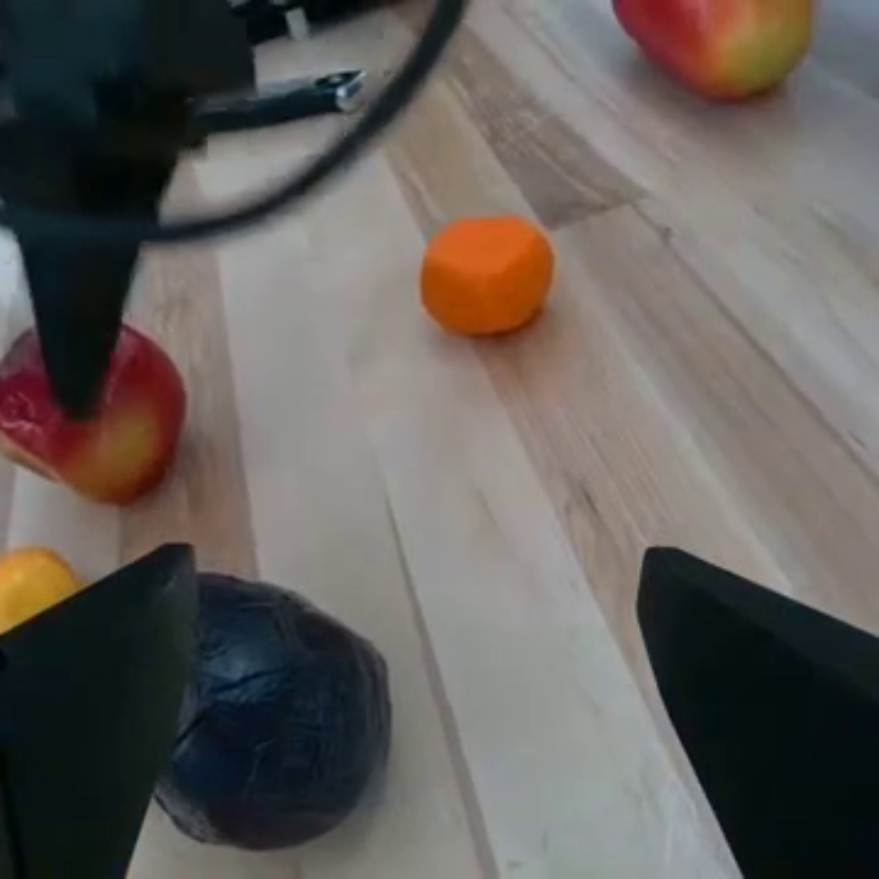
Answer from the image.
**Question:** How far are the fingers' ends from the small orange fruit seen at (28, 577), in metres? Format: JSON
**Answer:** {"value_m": 0.158}

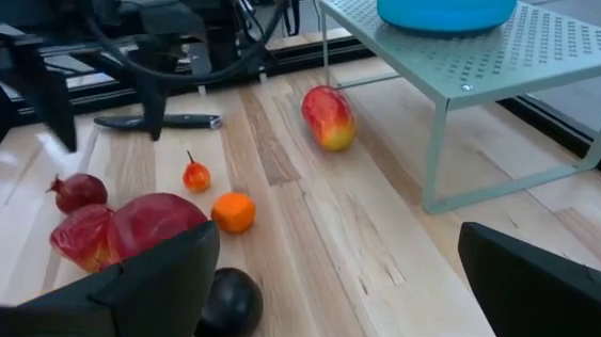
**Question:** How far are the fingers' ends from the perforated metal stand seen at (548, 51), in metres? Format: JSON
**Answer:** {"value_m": 0.323}

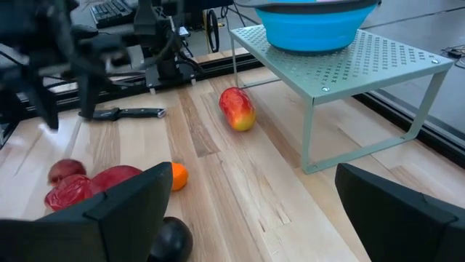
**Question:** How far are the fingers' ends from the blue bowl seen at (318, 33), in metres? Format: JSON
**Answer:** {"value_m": 0.283}

